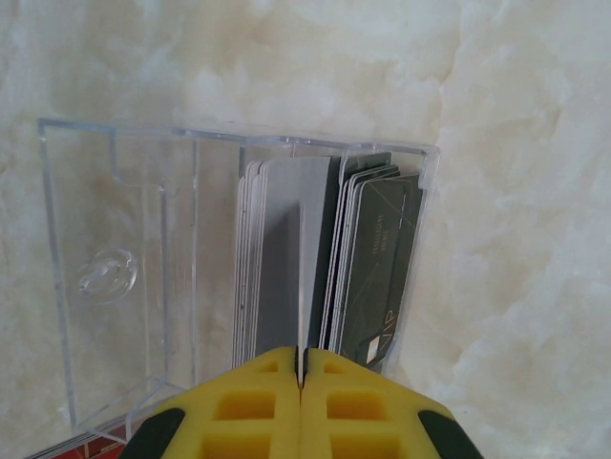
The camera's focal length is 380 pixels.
Query: Now determine: pixel (302, 77) or the thin pale grey card at (291, 278), which is farther from the camera?
A. pixel (302, 77) B. the thin pale grey card at (291, 278)
Result: A
Query: Find the distance between pixel (457, 385) and the camera.
A. 9.6 cm B. 18.2 cm
Result: B
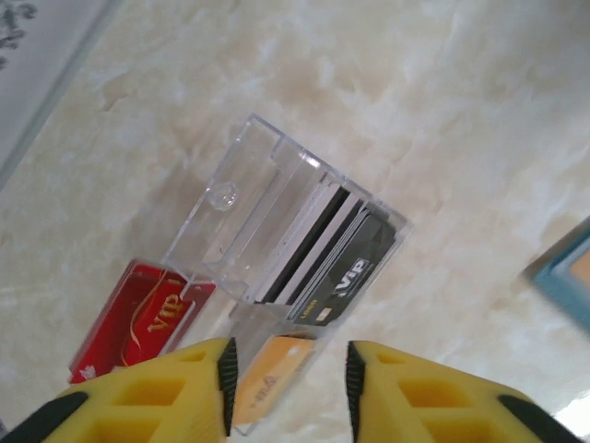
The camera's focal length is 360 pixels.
Query: Now determine: pixel (410, 35) or pixel (109, 180), which is farther from the camera?
A. pixel (410, 35) B. pixel (109, 180)
Result: B
Query: Find the distance between pixel (44, 308) and the camera.
A. 138.3 cm B. 38.4 cm C. 72.8 cm
Result: B
